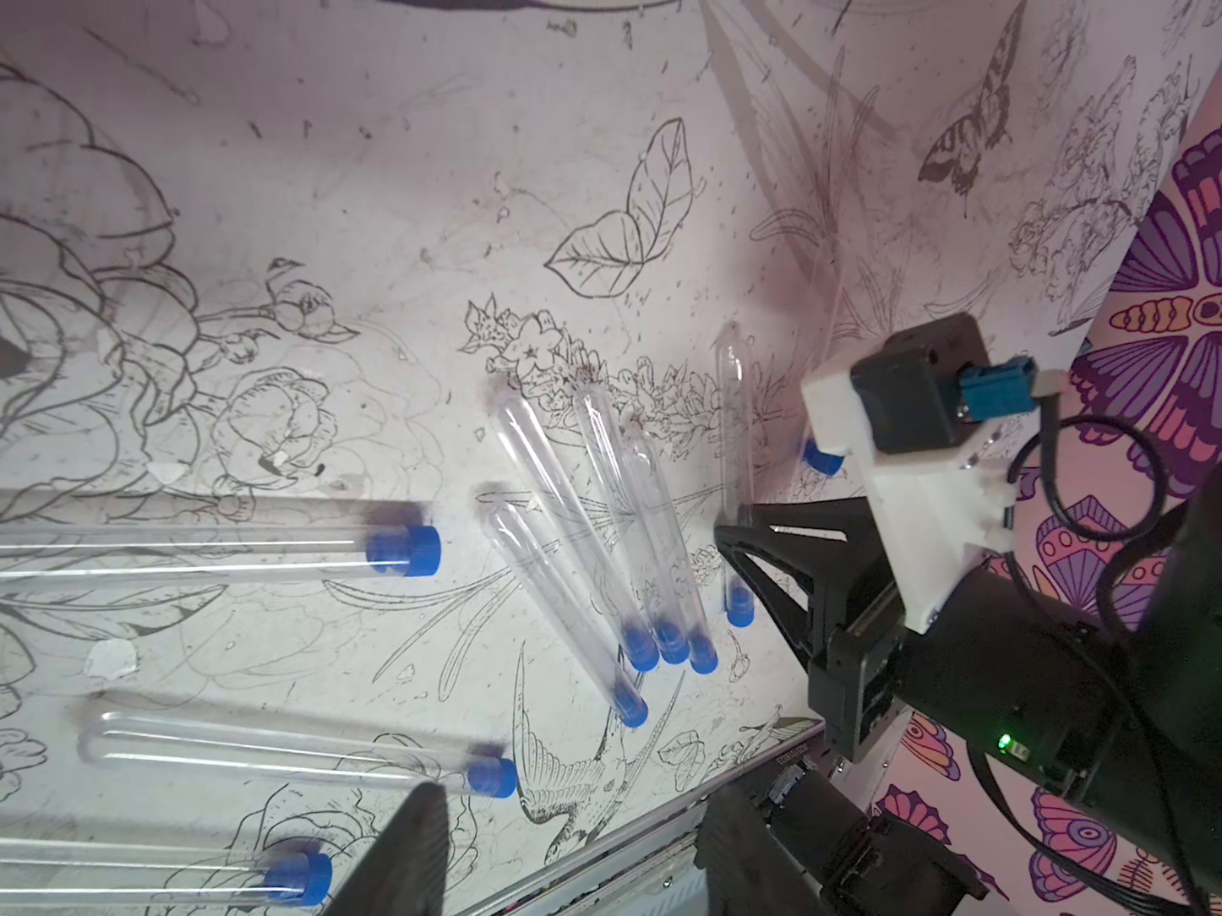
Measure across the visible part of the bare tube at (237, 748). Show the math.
Actual size: about 15.4 cm
Edges: (81, 734), (516, 773)
Apparent size = sqrt((516 - 81)^2 + (773 - 734)^2) = 437 px
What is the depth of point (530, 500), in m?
0.21
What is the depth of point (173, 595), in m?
0.15
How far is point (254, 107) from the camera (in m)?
0.13
